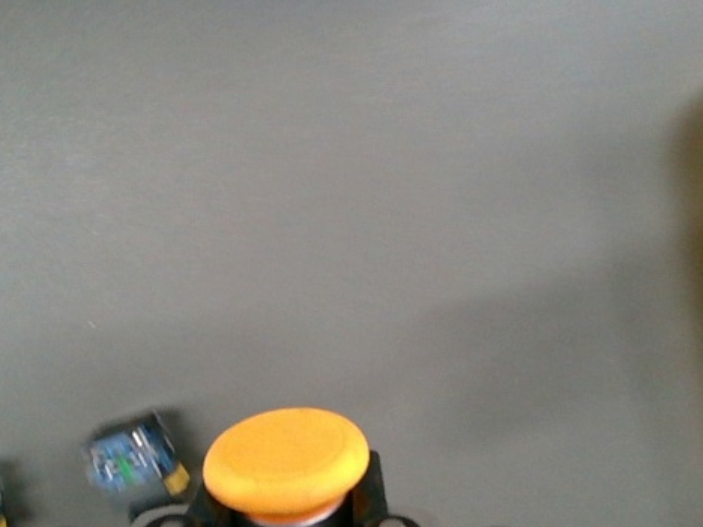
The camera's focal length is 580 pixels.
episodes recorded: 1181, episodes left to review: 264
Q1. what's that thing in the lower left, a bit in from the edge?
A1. it's a small, blurry, boxy object with blue, green and yellow on it.

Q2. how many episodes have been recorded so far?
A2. 1181 episodes have been recorded.

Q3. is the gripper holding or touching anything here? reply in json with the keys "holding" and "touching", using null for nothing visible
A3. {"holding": null, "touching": null}

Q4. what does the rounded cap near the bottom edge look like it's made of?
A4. it looks like it's made of smooth plastic.

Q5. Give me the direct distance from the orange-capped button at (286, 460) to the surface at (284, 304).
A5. 17.4 cm

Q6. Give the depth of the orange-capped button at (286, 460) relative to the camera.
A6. 13.2 cm

